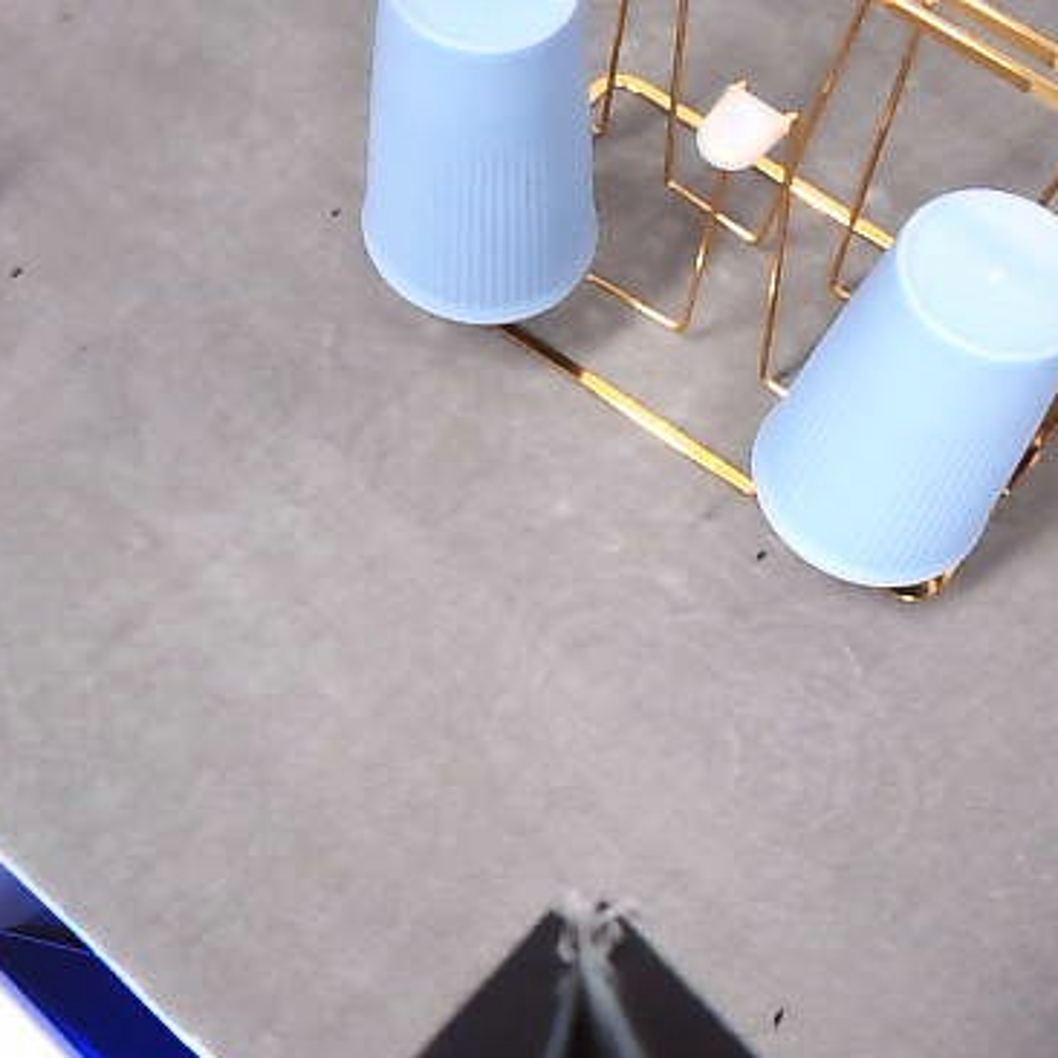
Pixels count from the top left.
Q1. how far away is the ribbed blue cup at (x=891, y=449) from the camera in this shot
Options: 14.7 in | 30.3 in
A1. 14.7 in

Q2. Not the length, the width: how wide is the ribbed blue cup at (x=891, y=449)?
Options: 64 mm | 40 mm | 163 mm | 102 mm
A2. 64 mm

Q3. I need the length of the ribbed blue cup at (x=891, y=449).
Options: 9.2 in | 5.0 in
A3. 5.0 in

